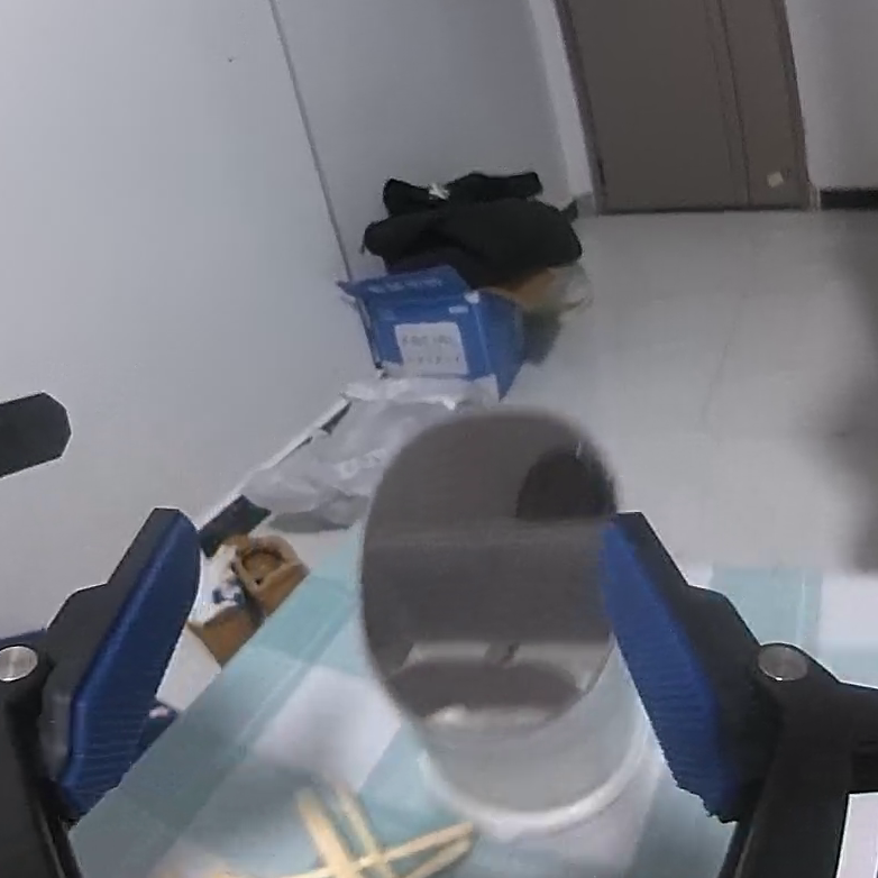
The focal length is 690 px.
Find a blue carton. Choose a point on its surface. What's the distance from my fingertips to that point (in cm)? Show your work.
Where the fingertips would meet: at (409, 529), depth ≈ 12.9 cm
Blue carton: at (429, 322), depth ≈ 149.8 cm
Forward = object depth − fingertip depth = 149.8 − 12.9 = 136.9 cm
Right of the fingertips ≈ 5.5 cm
Down from the fingertips ≈ -7.0 cm
Straight-line distance = √(forward² + right² + down²) = √(136.9² + 5.5² + (-7.0)²) = 137.2 cm
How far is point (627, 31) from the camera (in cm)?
228.1
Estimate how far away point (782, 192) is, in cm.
223.2
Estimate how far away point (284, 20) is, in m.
1.350
